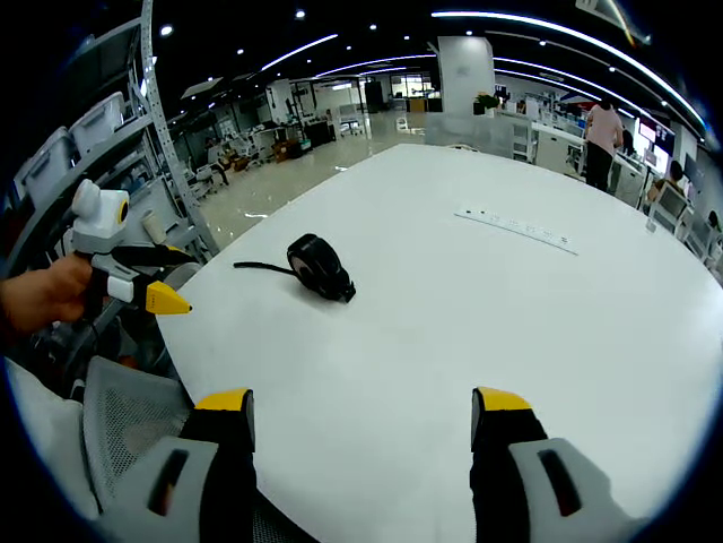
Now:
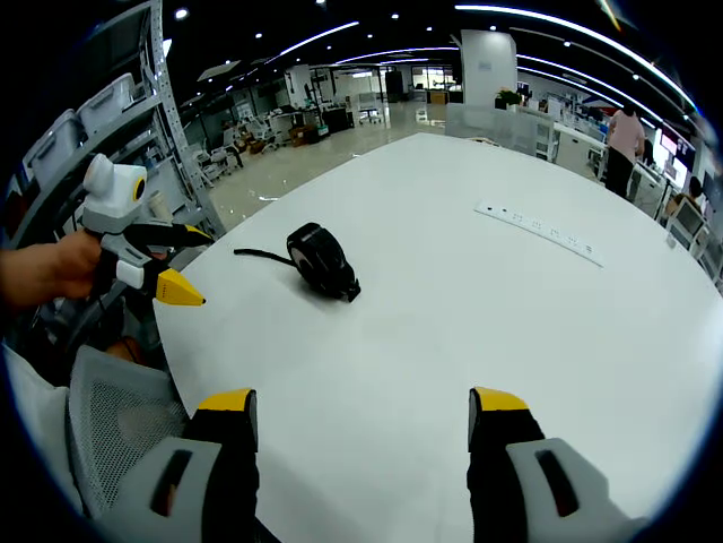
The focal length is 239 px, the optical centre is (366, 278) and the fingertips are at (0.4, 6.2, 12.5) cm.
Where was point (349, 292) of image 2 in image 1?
[345, 294]
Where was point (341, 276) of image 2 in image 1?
[338, 280]
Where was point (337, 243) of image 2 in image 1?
[333, 251]
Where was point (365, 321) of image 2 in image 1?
[363, 324]
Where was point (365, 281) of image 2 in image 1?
[360, 285]
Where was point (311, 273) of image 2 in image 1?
[311, 278]
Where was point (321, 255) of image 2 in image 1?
[320, 261]
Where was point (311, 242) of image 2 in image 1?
[310, 251]
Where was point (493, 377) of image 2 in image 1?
[489, 374]
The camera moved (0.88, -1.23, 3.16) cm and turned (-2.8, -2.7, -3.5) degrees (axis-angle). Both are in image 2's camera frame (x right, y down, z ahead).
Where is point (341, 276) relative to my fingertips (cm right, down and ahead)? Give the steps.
Same point in image 1: (338, 280)
Lens distortion: too large to triangulate
Depth by eye ~ 29.4 cm
Right of the camera = (x - centre x) * depth / focal length = (341 - 366) * 29.4 / 239 = -3.1 cm
Down from the camera = (y - centre y) * depth / focal length = (276 - 278) * 29.4 / 239 = -0.2 cm
Offset = (right, down, depth) - fingertips = (-3.1, -0.2, 29.4) - (0.4, 6.2, 12.5) = (-3.5, -6.4, 16.9) cm
Is that point where the fingertips would close? no
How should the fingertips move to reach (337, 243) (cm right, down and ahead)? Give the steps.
Same point in image 1: (333, 251)
Lens distortion: small
Corrected for the turn = (333, 251) rotated by (2.8, 2.7, 3.5) degrees = (346, 238)
Shift in x = 346 - 337 = 9 px, too small to triangulate
Depth by eye ~ 28.7 cm
Right of the camera = (x - centre x) * depth / focal length = (337 - 366) * 28.7 / 239 = -3.5 cm
Down from the camera = (y - centre y) * depth / focal length = (243 - 278) * 28.7 / 239 = -4.2 cm
Offset = (right, down, depth) - fingertips = (-3.5, -4.2, 28.7) - (0.4, 6.2, 12.5) = (-3.9, -10.4, 16.2) cm
Is that point where the fingertips would close? no
